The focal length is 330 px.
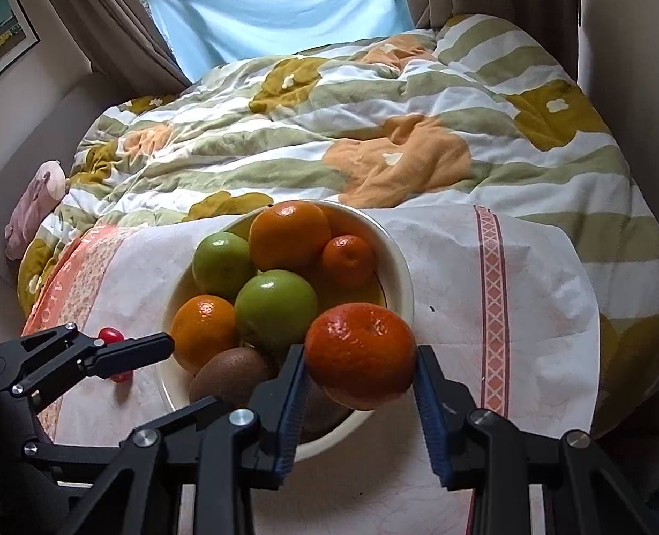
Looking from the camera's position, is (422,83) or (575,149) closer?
(575,149)

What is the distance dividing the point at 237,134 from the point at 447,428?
2.807 feet

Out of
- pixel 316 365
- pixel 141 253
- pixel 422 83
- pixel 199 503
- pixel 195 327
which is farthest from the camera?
pixel 422 83

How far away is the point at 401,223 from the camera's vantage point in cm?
26.3

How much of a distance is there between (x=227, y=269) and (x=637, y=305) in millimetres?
468

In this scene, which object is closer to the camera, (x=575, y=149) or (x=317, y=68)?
(x=575, y=149)

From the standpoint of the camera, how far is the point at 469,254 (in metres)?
0.221

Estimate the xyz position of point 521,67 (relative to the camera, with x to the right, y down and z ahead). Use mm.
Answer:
(452, -494, 589)

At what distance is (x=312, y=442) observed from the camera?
0.161 metres

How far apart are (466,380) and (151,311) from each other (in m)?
0.296

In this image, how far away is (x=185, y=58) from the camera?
130.7 centimetres

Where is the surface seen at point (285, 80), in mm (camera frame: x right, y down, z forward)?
(-135, -534, 825)

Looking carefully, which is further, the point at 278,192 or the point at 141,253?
the point at 278,192

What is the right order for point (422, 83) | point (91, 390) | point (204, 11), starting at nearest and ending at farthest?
point (91, 390)
point (422, 83)
point (204, 11)

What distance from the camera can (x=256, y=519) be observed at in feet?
0.553

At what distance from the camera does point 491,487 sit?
4.8 cm

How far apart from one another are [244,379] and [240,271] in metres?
0.089

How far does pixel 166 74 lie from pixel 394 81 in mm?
1239

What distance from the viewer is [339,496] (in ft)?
0.542

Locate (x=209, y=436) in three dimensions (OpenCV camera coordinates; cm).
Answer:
(-3.0, 4.1, 6.9)

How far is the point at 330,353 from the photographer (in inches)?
4.05

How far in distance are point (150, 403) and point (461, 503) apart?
10.14 inches

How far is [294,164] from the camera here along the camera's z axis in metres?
0.630
